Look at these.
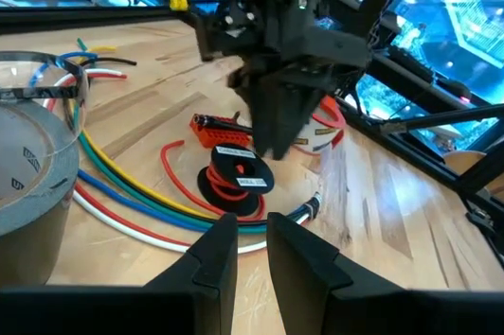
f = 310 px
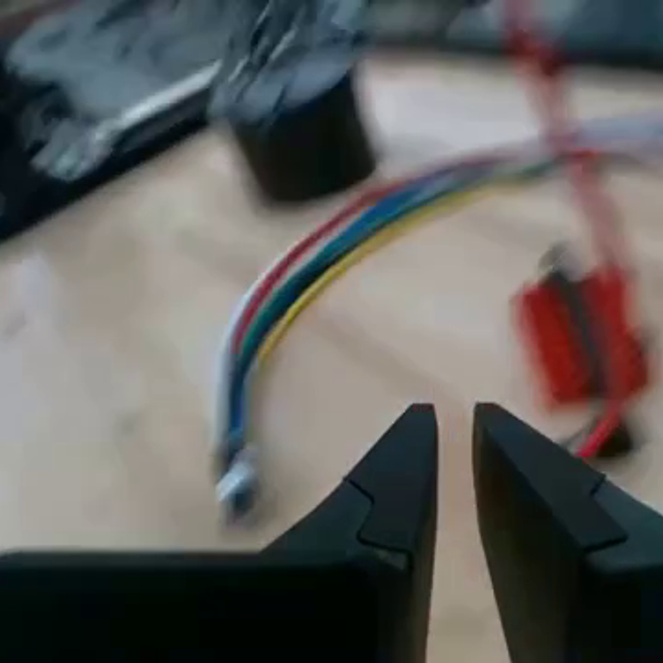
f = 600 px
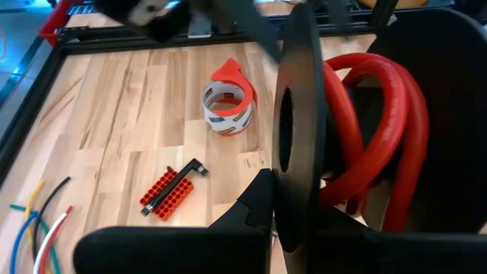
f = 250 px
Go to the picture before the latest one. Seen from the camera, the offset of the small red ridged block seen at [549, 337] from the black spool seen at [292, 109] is 0.13m to the right, 0.14m down and 0.12m back.
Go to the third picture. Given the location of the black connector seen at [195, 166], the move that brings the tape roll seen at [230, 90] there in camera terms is 0.05m to the left, 0.13m down and 0.07m back.
